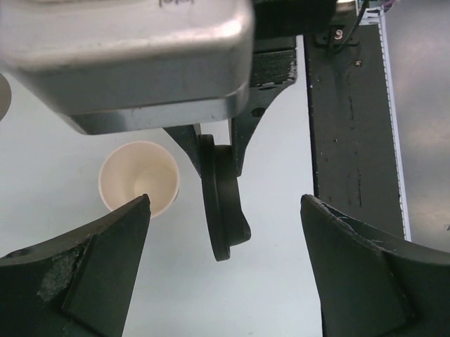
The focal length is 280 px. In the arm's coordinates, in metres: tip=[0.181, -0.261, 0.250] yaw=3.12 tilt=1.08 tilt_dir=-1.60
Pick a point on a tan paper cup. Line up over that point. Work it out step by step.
Tan paper cup: pixel (141, 168)
Where the gripper would land: (224, 206)
Offset right in the picture ~ -0.113 m
Offset up in the picture ~ 0.067 m
Picture right, in the arm's axes = (cos(yaw), sin(yaw)) = (cos(3.12), sin(3.12)) = (-1.000, 0.022)
Picture up, in the arm's axes = (-sin(yaw), cos(yaw)) = (-0.022, -1.000)
Move = offset right * picture right + offset up * picture up = -0.113 * (-1.000, 0.022) + 0.067 * (-0.022, -1.000) = (0.112, -0.069) m
Target = tip + move = (0.181, -0.261) + (0.112, -0.069) = (0.293, -0.330) m
Distance to move = sqrt(0.112**2 + (-0.069)**2) = 0.132 m
Lined up to begin with (within 0.02 m)? 0.132 >= 0.02, so no
